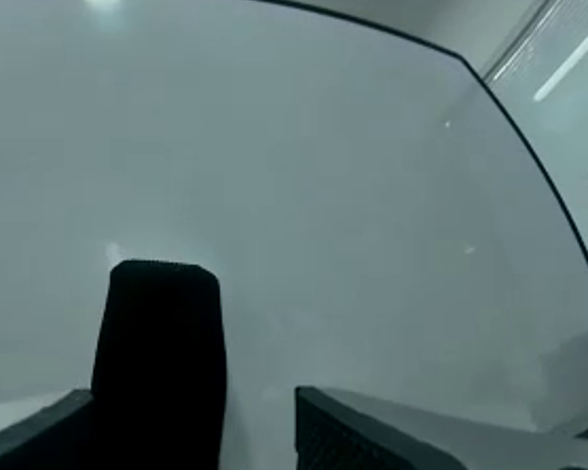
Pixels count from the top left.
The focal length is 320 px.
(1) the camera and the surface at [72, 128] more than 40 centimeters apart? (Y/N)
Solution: N.
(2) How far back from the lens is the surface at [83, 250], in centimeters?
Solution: 14.9 centimeters.
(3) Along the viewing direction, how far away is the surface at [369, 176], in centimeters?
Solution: 27.6 centimeters.
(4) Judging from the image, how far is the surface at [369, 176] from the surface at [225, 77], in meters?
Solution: 0.154 meters.
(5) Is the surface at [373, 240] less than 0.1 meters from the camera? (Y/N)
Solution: N.
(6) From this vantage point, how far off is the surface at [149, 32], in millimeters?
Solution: 263 millimeters.
